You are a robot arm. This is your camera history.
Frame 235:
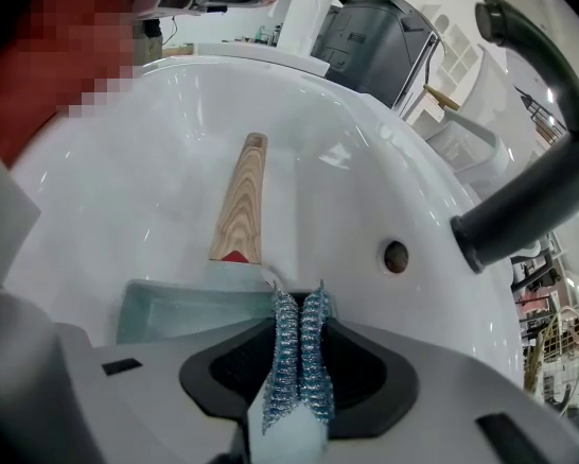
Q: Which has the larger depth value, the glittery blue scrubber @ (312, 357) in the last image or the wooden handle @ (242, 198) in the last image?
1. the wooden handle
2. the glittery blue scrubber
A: 1.
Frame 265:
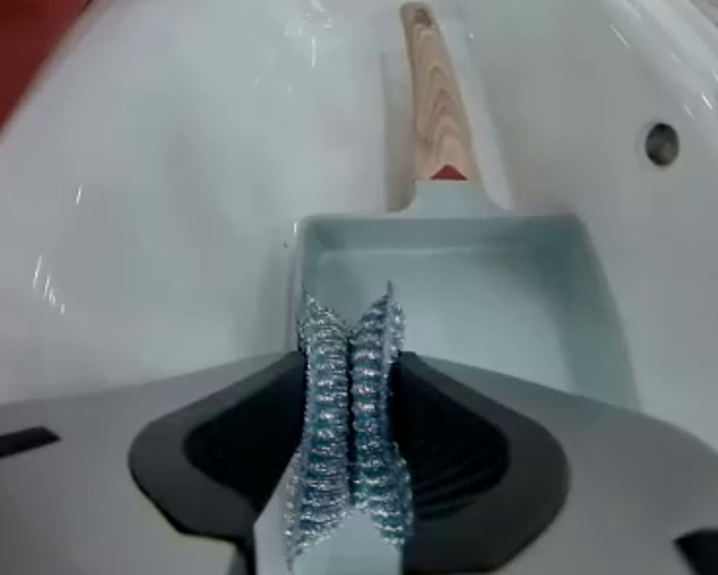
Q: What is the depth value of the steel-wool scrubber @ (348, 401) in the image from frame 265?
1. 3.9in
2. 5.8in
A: 1.
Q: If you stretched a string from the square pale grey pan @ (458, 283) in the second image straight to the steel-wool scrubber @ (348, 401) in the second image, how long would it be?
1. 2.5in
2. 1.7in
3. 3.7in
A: 3.
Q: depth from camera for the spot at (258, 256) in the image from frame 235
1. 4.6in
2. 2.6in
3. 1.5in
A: 1.
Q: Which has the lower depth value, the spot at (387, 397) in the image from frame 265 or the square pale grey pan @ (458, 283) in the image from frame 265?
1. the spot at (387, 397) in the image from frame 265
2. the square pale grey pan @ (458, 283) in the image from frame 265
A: 1.
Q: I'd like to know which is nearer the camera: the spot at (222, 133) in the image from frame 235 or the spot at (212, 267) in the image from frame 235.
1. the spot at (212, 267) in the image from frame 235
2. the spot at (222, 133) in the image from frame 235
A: 1.
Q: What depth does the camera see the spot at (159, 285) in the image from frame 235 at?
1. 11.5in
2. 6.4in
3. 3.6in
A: 3.
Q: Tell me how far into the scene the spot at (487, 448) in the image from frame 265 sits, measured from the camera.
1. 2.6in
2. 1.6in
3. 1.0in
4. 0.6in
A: 1.
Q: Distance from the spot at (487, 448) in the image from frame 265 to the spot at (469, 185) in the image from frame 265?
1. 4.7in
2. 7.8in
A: 1.
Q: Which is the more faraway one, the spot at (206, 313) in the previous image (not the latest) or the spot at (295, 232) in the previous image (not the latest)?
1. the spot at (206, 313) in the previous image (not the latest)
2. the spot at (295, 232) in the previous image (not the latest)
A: 2.
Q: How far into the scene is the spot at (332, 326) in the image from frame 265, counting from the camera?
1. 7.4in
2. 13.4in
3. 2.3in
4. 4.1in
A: 4.
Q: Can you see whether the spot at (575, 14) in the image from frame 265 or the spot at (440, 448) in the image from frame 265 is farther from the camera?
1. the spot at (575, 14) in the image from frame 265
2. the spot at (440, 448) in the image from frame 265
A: 1.
